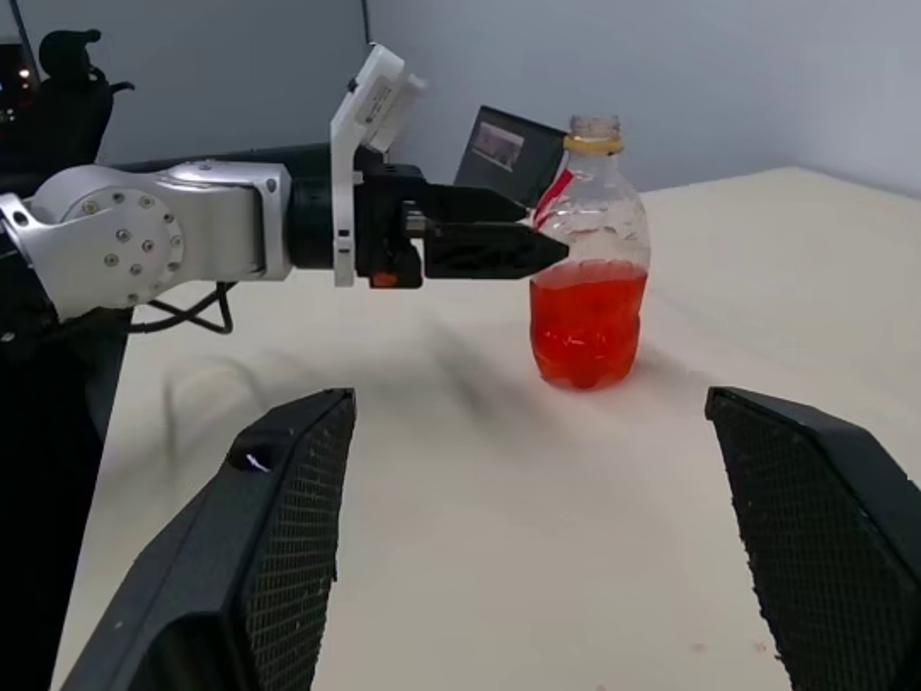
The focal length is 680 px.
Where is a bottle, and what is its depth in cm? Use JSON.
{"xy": [586, 300], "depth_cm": 37.4}
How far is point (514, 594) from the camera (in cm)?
26.8
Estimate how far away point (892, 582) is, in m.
0.062
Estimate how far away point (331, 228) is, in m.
0.334
